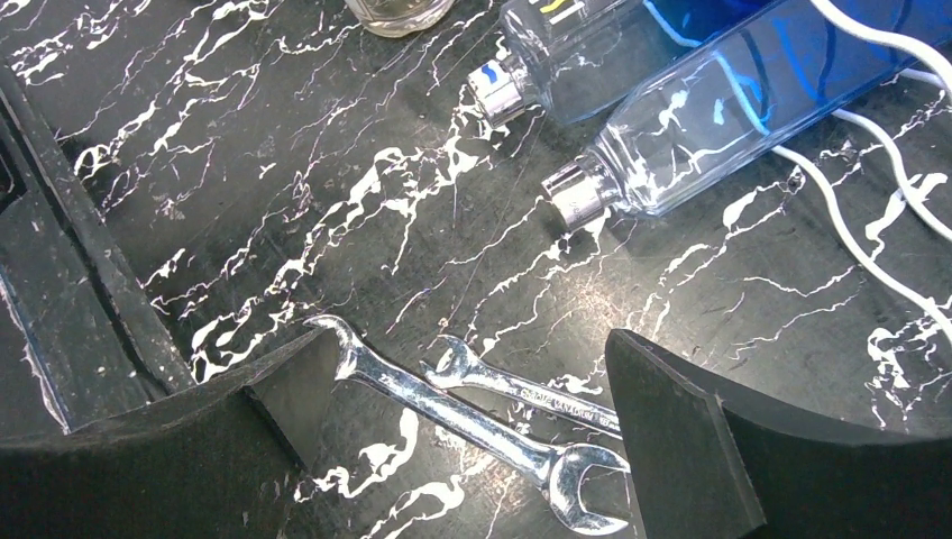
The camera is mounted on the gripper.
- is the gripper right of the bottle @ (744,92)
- no
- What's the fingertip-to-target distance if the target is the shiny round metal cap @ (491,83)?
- 17.1 centimeters
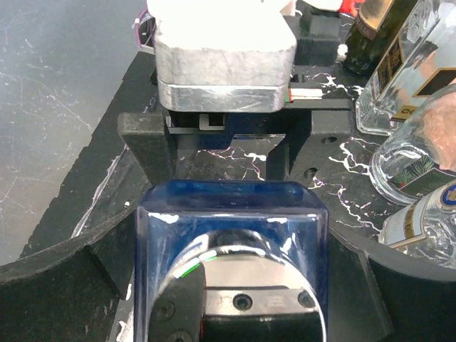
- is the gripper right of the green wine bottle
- no
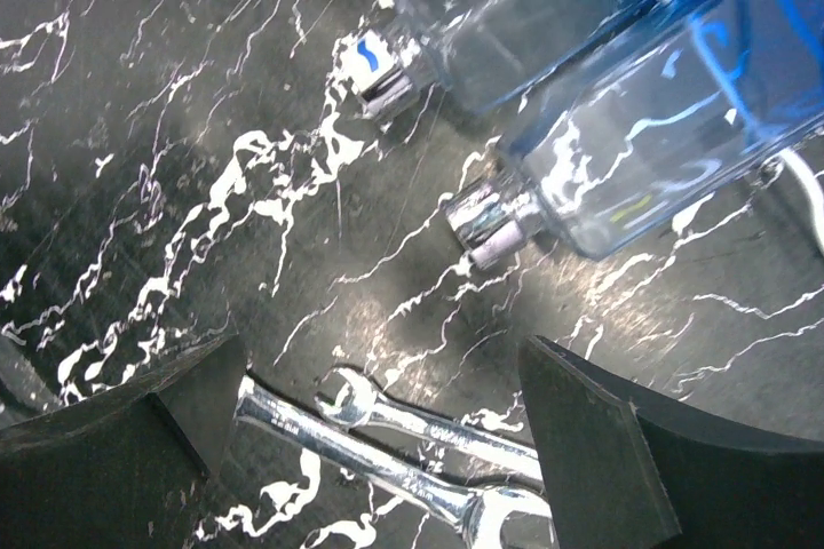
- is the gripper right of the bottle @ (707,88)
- no
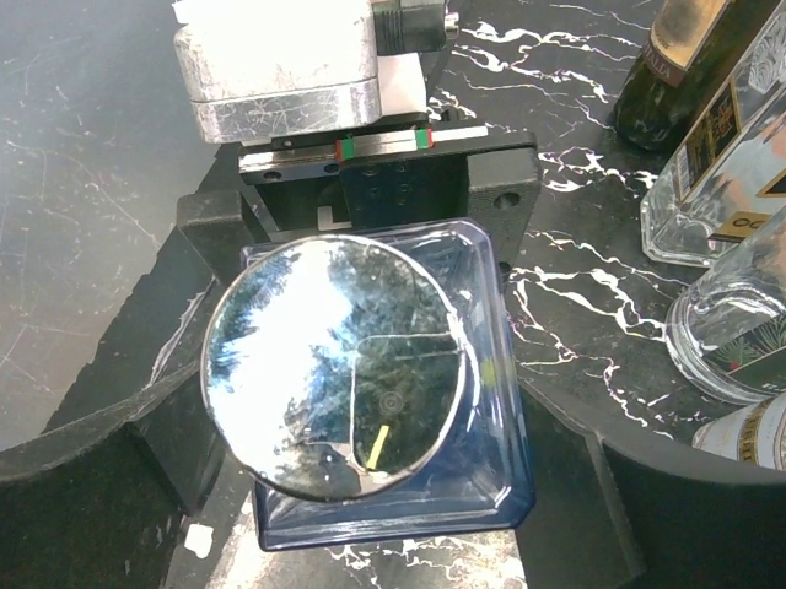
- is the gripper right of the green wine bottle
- no
